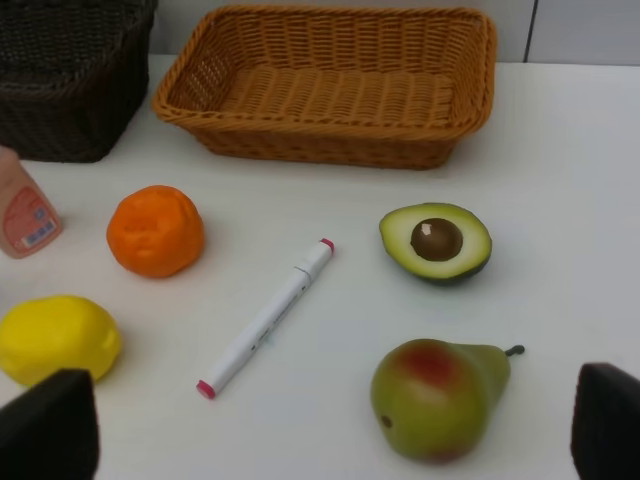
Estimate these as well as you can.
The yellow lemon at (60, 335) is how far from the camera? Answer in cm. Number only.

38.7

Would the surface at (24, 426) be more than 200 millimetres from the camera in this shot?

No

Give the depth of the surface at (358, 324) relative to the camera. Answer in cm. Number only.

43.9

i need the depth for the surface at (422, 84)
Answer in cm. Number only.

61.3

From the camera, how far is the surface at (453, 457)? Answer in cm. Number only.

33.9

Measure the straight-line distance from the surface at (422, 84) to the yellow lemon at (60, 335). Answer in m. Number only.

0.414

